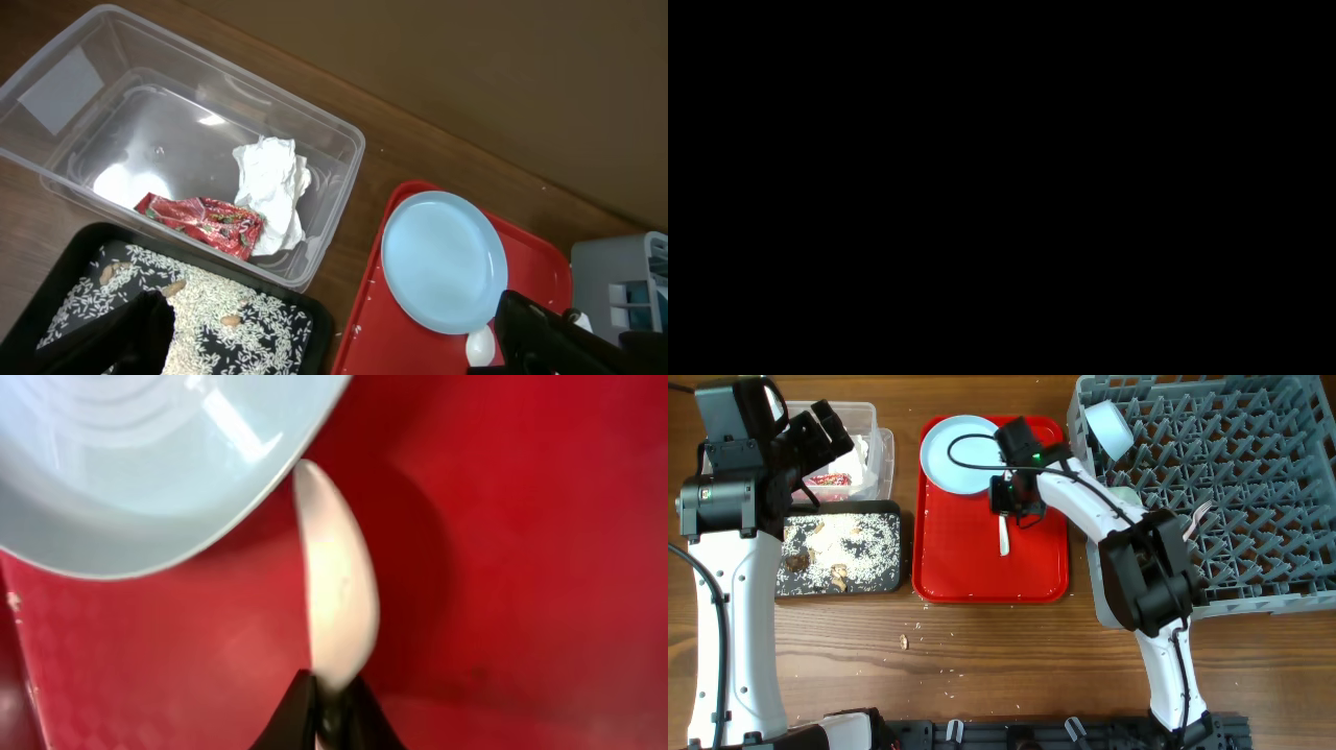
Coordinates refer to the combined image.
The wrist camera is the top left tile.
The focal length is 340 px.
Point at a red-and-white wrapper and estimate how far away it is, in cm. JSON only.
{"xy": [203, 220], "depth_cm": 37.8}
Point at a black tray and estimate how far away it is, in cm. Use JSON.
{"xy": [316, 317], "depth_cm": 38.8}
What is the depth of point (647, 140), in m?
0.44
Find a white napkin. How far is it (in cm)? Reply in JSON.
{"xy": [270, 188], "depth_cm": 39.0}
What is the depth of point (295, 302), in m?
0.39
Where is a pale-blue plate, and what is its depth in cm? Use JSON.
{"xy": [443, 260], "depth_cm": 46.0}
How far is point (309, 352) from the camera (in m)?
0.38
